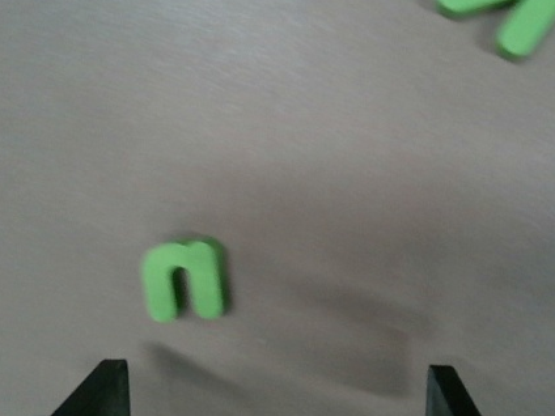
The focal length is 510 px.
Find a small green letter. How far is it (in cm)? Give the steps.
Location: (199, 257)
Edges: (143, 283), (224, 276)
Apparent size = sqrt((224 - 143)^2 + (283 - 276)^2) = 81 px
Physical size ≈ 2.5 cm
Distance from the camera = focal length * physical size / apparent size = 510 * 2.5 / 81 = 15.7 cm
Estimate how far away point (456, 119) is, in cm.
14.6
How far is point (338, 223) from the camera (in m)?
0.153
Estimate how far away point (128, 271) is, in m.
0.161
